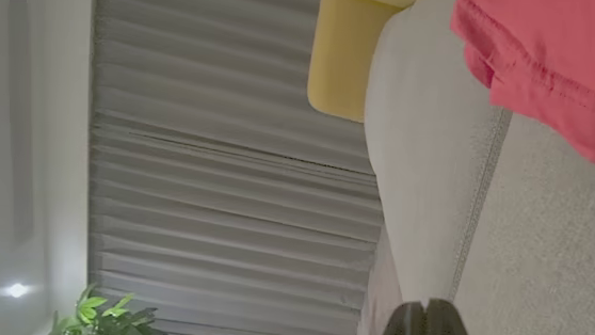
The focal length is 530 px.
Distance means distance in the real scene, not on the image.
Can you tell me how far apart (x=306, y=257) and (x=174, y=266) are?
98.7 centimetres

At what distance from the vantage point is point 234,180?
13.084ft

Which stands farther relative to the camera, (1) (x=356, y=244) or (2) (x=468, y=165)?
(1) (x=356, y=244)

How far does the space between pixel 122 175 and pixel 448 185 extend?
3.710 meters

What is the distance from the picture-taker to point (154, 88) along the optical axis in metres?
3.899

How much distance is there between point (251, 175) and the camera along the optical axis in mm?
3966

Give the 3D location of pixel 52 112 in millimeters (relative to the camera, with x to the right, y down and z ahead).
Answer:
(-1557, -322, 3973)

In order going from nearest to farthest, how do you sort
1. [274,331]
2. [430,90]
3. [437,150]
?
[437,150], [430,90], [274,331]

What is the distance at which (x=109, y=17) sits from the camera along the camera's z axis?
12.556 feet

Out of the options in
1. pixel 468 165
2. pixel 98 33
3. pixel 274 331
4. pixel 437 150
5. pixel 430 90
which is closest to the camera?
pixel 468 165

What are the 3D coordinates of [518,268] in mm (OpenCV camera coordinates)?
(122, 54, 273)

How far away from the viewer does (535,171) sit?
0.291 meters

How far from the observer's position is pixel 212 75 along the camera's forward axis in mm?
3836

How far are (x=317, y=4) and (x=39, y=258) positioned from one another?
104.52 inches

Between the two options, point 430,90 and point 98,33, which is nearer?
point 430,90

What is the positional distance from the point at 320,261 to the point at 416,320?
4.039 meters

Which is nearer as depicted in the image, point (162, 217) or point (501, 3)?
point (501, 3)

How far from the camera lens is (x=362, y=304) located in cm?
411.2

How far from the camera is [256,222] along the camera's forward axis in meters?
4.048

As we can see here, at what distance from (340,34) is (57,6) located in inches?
77.11

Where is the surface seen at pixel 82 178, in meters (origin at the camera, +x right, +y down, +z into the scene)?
(-1.448, 0.107, 4.076)

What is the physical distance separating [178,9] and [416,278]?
3398 millimetres

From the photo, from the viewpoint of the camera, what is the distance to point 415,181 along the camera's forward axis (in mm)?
753
